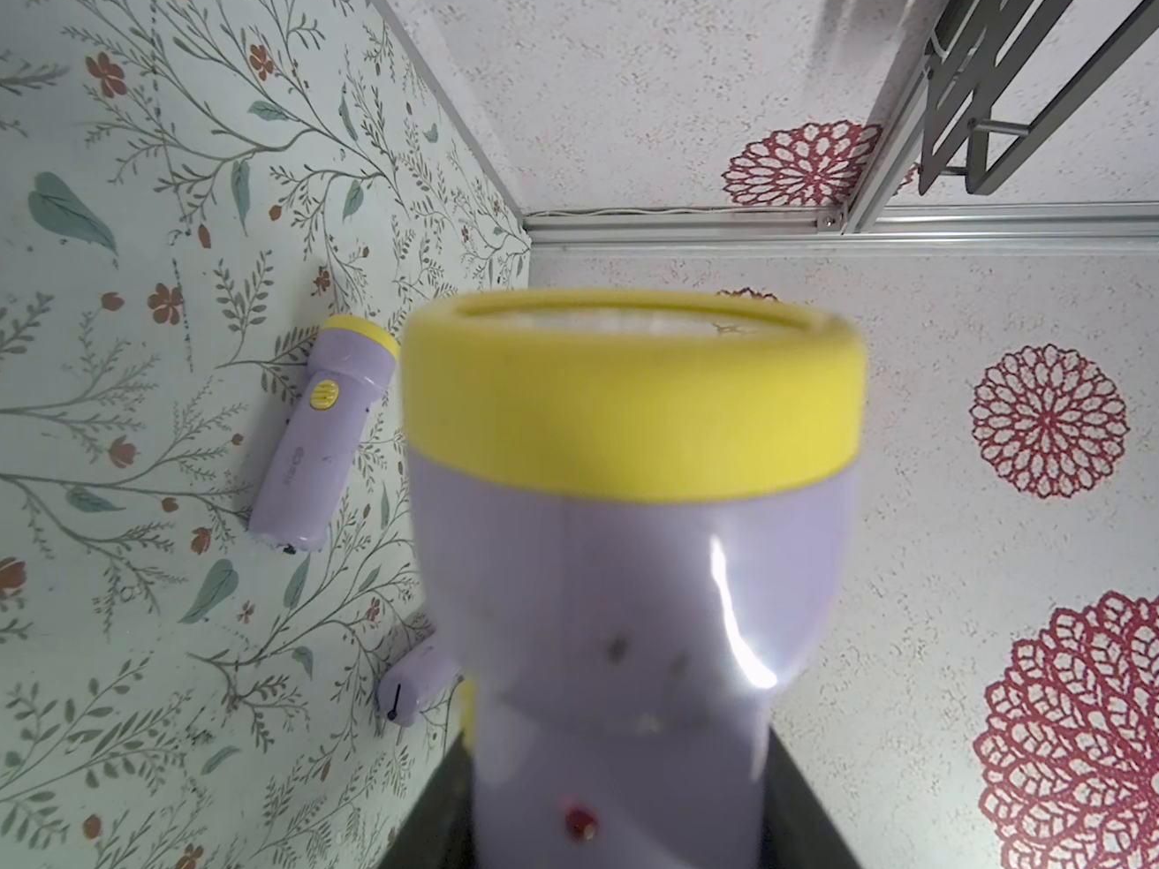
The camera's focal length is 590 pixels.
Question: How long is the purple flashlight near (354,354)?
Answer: Approx. 5 in.

